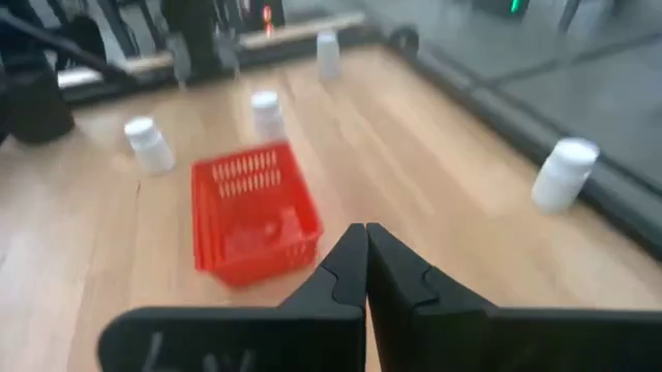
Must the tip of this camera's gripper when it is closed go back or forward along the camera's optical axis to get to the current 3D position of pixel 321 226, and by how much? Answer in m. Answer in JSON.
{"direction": "forward", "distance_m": 0.182}

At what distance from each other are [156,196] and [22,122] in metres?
0.277

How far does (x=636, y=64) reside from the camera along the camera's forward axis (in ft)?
7.388

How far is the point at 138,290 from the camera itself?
1.035 feet

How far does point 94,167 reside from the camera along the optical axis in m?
0.470

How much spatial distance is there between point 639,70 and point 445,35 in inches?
52.89

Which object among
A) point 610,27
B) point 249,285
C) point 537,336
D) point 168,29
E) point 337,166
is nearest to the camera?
point 537,336

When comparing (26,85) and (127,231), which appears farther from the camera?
(26,85)

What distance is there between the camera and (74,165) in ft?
1.567

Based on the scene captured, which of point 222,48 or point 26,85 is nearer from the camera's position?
point 26,85

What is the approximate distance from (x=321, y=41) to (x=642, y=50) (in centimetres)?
297.9

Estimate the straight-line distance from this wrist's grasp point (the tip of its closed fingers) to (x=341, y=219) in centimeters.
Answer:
25.5

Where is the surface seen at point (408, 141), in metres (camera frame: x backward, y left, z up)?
(-0.462, -0.107, 0.061)

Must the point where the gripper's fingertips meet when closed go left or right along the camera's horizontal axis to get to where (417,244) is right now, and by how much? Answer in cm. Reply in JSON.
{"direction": "right", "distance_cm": 7.5}

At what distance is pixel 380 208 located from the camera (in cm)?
37.0

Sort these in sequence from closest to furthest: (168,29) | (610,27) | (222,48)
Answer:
1. (168,29)
2. (222,48)
3. (610,27)

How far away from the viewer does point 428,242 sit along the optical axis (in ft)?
1.083

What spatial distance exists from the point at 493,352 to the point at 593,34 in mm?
3551

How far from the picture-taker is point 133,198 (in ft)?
1.371

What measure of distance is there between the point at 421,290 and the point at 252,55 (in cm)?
69.4

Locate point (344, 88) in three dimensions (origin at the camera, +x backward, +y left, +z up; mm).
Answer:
(-584, -26, 169)

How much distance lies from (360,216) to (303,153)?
14.1cm

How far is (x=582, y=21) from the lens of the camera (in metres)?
2.849

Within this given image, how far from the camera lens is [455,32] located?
2874mm

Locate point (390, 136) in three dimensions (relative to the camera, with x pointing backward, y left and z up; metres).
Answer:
(-0.471, -0.084, 0.068)

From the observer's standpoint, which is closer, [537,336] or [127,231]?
[537,336]

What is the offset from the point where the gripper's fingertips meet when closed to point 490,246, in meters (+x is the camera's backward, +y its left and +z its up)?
(-0.210, -0.143, -0.040)
